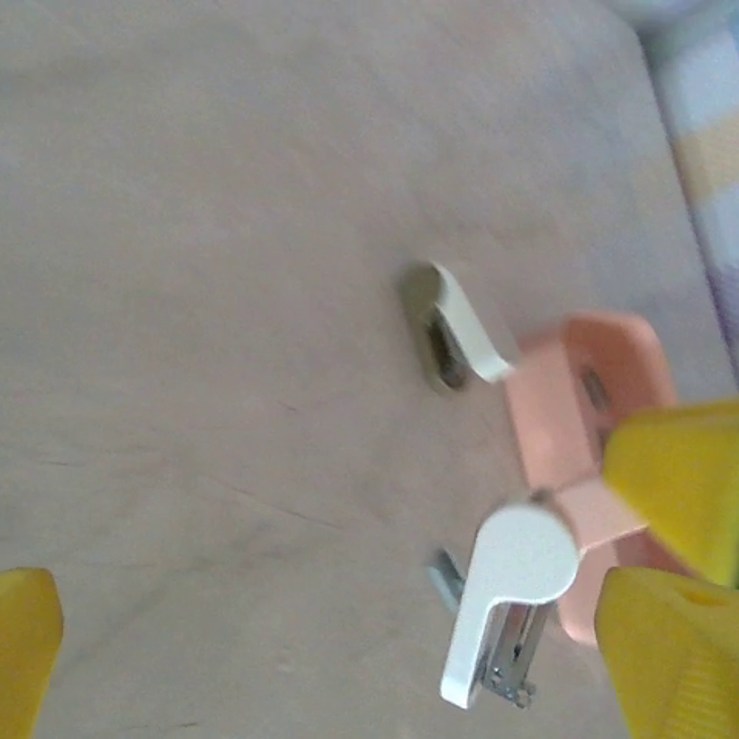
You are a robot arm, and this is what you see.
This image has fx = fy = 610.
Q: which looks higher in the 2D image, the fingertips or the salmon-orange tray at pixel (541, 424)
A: the salmon-orange tray at pixel (541, 424)
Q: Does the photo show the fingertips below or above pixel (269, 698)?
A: above
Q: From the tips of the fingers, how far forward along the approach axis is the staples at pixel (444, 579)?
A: 0.139 m
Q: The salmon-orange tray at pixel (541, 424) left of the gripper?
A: no
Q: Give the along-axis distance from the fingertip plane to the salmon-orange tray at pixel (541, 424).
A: 0.210 m
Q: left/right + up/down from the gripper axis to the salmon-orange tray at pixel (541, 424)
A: right: 0.116 m and down: 0.095 m
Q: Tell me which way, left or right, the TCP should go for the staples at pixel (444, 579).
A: right
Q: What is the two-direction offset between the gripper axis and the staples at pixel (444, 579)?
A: right: 0.055 m and down: 0.135 m
